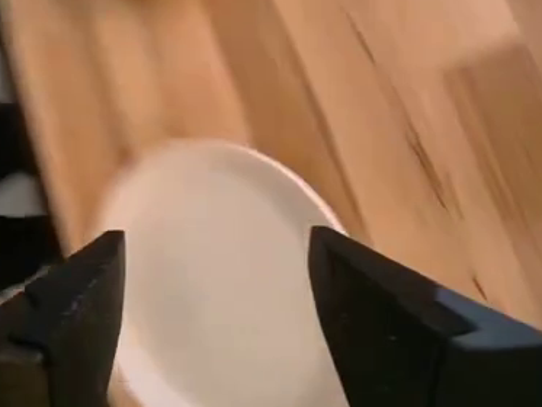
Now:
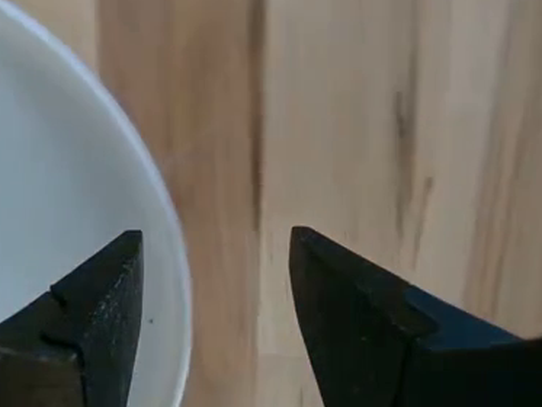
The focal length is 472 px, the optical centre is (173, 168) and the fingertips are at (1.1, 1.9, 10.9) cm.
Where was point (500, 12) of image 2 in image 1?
[439, 78]
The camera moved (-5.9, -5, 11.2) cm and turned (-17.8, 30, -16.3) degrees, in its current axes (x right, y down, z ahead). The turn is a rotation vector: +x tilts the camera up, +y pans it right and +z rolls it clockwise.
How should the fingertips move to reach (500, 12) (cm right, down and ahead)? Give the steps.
In image 1: (439, 78)
Lens distortion: small
Corrected for the turn = (439, 78) rotated by (17.8, -30, 16.3) degrees = (212, -20)
Shift in x = 212 - 500 = -288 px
Pixels from centre = 212 - 173 = 39 px
Depth = (focal length * move right - pixels from centre * move ahead) / shift = (472 * (-5.9) - 39 * 11.2) / (-288) = (-2784.8 - 436.8) / (-288) = -3221.6 / (-288) = 11.2 cm
Right of the camera = (x - centre x) * depth / focal length = (500 - 173) * 11.2 / 472 = 7.8 cm
Down from the camera = (y - centre y) * depth / focal length = (12 - 168) * 11.2 / 472 = -3.7 cm
Offset = (right, down, depth) - fingertips = (7.8, -3.7, 11.2) - (1.1, 1.9, 10.9) = (6.7, -5.6, 0.3) cm
Would the fingertips close on that exact spot? no
